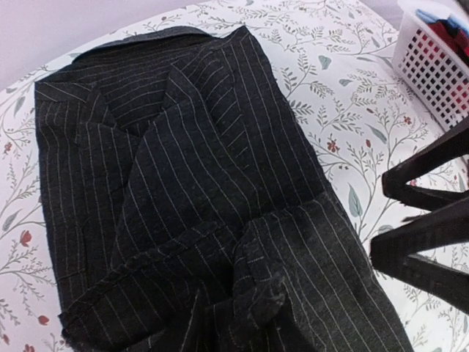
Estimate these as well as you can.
how much the gripper must go left-right, up-down and front-back for touching the basket at [430, 67]?
(1) 10 in to the right / 4 in down / 8 in forward (2) 10 in to the right / 4 in up / 8 in forward (3) 10 in to the left / 4 in up / 8 in forward (4) 10 in to the left / 4 in down / 8 in forward
(2) 10 in to the right / 4 in up / 8 in forward
Can you tell how far the cloth at [201, 235] is from the camera?
(1) 4 in (2) 5 in (3) 2 in (4) 7 in
(2) 5 in
Does reaching the cloth at [201, 235] mean moving the hand left or right?
(1) left (2) right
(1) left
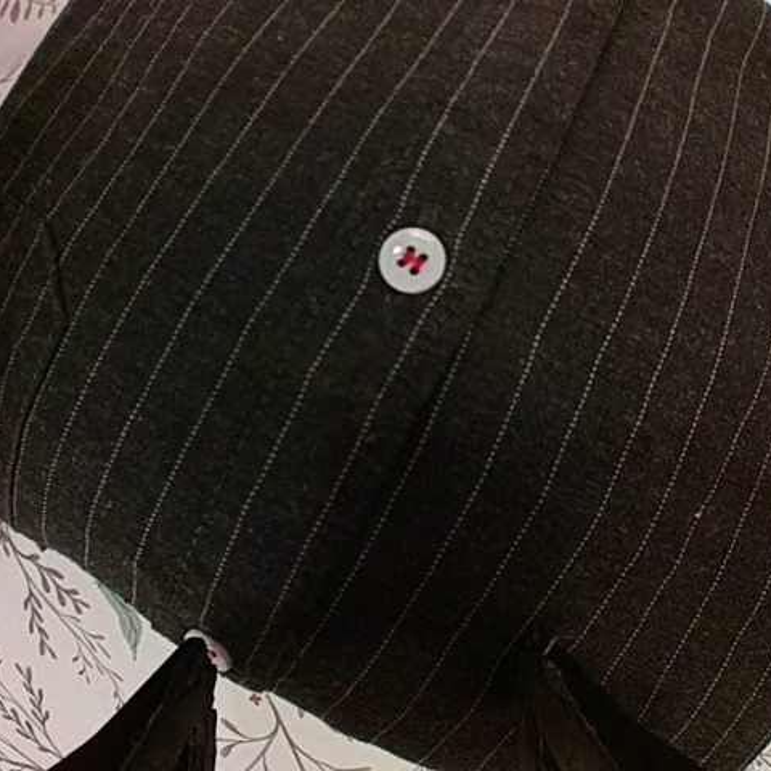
how much the gripper must go left-right, up-down and front-back for touching the white button at [413, 261]?
(1) 0 in to the right / 3 in up / 1 in forward (2) 0 in to the right / 3 in down / 1 in forward
(1) 0 in to the right / 3 in up / 1 in forward
